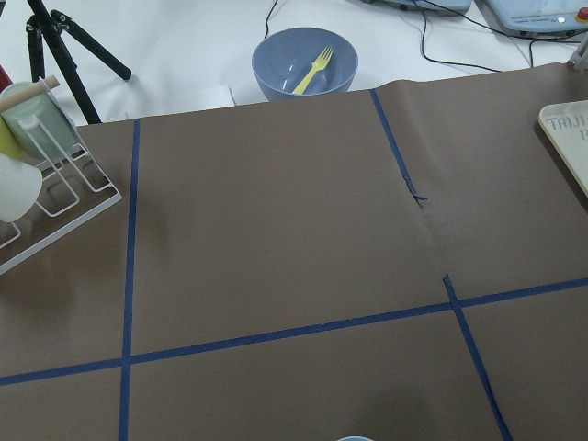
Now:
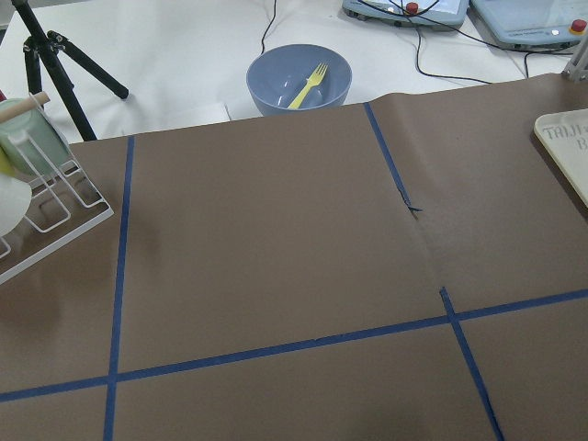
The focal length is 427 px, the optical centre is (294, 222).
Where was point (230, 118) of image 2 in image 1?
[234, 102]
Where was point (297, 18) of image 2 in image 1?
[301, 0]
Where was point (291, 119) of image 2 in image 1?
[297, 105]
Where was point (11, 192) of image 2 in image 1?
[22, 177]
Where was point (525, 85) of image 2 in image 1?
[530, 75]
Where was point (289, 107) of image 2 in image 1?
[294, 91]
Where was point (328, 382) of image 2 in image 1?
[335, 366]
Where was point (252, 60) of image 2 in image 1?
[257, 43]
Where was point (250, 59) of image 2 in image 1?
[255, 41]
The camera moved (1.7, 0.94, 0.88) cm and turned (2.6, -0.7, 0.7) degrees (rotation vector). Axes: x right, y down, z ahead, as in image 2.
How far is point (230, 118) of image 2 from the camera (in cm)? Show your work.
In image 1: (234, 102)
Lens distortion: small
Corrected for the turn = (234, 102) rotated by (-2.6, 0.7, -0.7) degrees = (239, 124)
Disparity in x = 239 − 230 = 9 px, too small to triangulate
Estimated depth ≈ 87.4 cm
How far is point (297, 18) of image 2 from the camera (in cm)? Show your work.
In image 1: (301, 0)
Lens distortion: small
Corrected for the turn = (301, 0) rotated by (-2.6, 0.7, -0.7) degrees = (303, 24)
Disparity in x = 303 − 297 = 6 px, too small to triangulate
Estimated depth ≈ 107.6 cm
